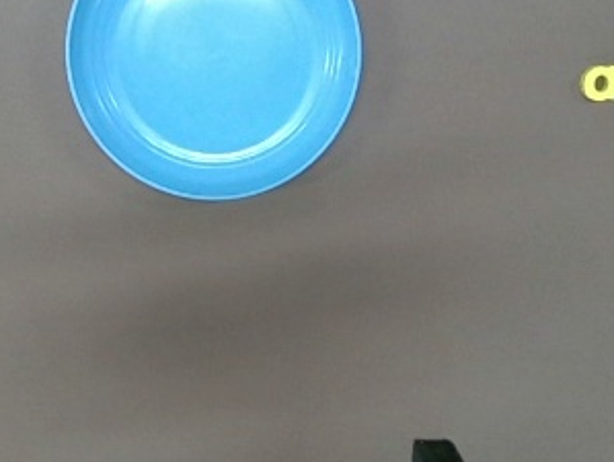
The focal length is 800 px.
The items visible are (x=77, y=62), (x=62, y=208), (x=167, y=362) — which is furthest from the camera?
(x=167, y=362)

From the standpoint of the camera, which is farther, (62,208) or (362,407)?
(362,407)

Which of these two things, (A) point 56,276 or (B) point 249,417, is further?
(B) point 249,417

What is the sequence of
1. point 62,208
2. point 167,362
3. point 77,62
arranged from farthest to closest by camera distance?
1. point 167,362
2. point 62,208
3. point 77,62

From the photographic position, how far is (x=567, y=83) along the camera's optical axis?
1.875 feet

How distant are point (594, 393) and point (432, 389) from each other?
0.409ft

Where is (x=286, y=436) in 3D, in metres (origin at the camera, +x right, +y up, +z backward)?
(-0.018, -0.157, -0.630)

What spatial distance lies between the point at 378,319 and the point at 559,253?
0.462ft

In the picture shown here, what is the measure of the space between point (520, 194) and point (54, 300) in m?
0.350

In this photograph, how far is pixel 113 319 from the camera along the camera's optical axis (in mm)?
590

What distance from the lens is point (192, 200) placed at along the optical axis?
1.869 ft

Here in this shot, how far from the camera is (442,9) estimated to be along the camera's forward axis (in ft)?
1.798

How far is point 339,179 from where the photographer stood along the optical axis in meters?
0.576

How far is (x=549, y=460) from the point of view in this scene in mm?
655

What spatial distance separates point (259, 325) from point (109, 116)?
0.191m

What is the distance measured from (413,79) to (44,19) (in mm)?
260

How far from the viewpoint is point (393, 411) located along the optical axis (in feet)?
2.072

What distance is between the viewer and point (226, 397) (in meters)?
0.616

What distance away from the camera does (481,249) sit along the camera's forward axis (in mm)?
601

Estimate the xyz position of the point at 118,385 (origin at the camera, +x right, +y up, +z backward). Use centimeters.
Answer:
(-14.4, -11.6, -60.5)

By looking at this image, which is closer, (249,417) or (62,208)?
(62,208)

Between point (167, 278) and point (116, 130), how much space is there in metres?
0.118

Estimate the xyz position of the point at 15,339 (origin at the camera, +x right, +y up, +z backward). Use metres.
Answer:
(-0.219, -0.082, -0.588)
